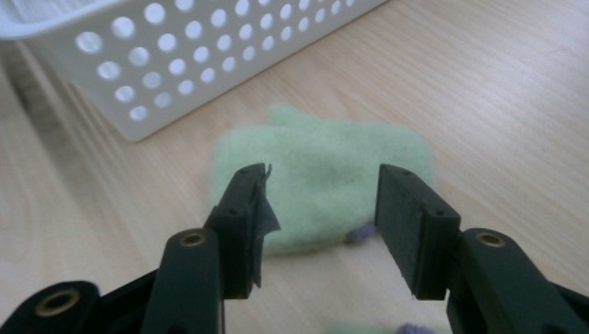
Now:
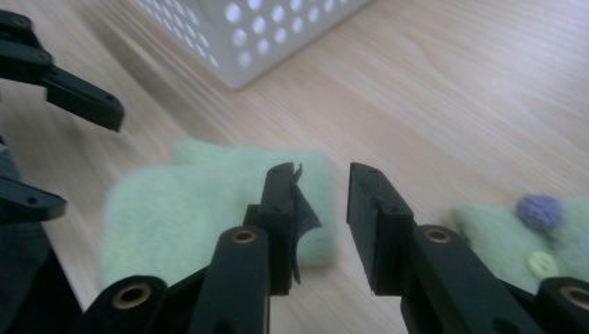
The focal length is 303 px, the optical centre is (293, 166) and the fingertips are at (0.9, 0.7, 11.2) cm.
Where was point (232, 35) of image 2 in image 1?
[114, 92]
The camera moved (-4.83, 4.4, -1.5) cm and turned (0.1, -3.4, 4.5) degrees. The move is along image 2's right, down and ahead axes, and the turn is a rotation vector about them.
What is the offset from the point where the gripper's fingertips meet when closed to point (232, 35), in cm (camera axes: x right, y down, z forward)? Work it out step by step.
In image 1: (114, 92)
Lens distortion: small
Without the rotation = (114, 92) rotated by (-0.1, 3.4, -4.5) degrees = (133, 108)
Shift in x = 133 - 232 = -99 px
Pixels from centre = 133 - 293 = -160 px
Depth = (focal length * move right - pixels from centre * move ahead) / shift = (303 * (-4.83) - (-160) * (-1.5)) / (-99) = (-1463.49 - 240) / (-99) = -1703.49 / (-99) = 17.2 cm
Right of the camera = (x - centre x) * depth / focal length = (232 - 293) * 17.2 / 303 = -3.5 cm
Down from the camera = (y - centre y) * depth / focal length = (35 - 166) * 17.2 / 303 = -7.4 cm
Offset = (right, down, depth) - fingertips = (-3.5, -7.4, 17.2) - (0.9, 0.7, 11.2) = (-4.4, -8.1, 6.0) cm
Between the fingers? no
